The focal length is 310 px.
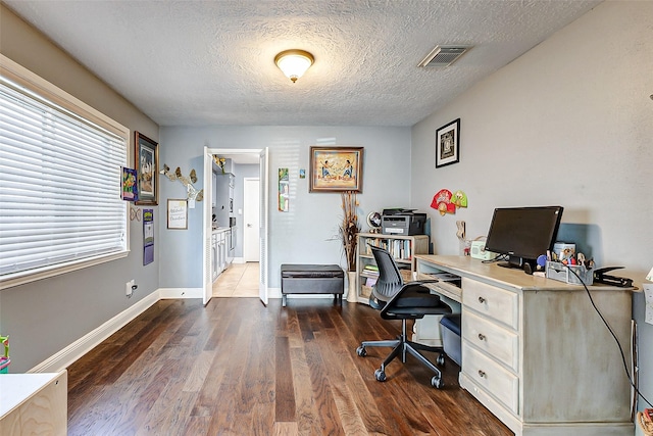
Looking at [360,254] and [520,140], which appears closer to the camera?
[520,140]

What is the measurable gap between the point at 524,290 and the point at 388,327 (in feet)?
6.26

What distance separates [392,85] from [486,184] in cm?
124

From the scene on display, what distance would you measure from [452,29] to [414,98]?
1275mm

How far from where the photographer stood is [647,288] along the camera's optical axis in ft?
4.78

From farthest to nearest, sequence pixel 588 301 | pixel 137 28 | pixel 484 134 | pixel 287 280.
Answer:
pixel 287 280 → pixel 484 134 → pixel 137 28 → pixel 588 301

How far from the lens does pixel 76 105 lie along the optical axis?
8.01ft

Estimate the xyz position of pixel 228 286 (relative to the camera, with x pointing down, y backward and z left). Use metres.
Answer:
(1.09, -5.01, 1.57)

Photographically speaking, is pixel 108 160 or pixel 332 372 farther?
pixel 108 160

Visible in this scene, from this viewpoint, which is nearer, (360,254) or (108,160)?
(108,160)

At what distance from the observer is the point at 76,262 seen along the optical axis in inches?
97.7

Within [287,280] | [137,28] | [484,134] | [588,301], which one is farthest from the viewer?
[287,280]

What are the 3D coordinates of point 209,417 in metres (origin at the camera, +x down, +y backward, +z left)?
(1.13, -1.80, 0.67)

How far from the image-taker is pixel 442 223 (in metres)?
3.58

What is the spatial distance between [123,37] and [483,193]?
119 inches

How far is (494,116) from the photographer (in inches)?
104

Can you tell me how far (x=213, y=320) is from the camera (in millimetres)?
3441

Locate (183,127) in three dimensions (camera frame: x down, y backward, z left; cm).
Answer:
(-124, -430, 196)

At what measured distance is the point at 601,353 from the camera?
1587 mm

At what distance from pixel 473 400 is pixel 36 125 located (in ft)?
11.1

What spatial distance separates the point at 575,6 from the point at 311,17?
59.4 inches

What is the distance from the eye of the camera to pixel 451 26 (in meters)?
1.98

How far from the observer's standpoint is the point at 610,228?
1.71 meters
